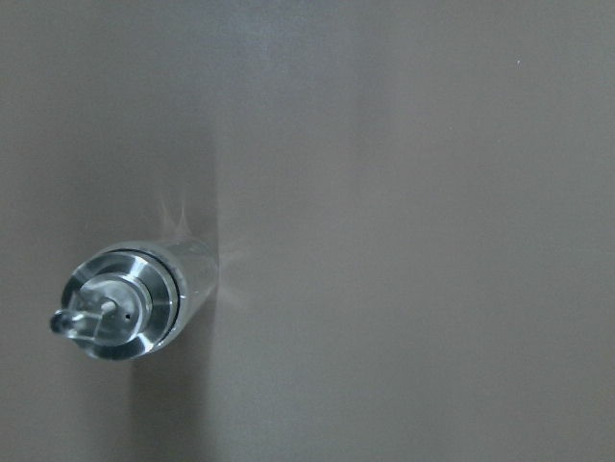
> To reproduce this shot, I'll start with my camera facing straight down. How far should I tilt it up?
roughly 6 deg
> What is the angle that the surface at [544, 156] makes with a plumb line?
roughly 90 deg
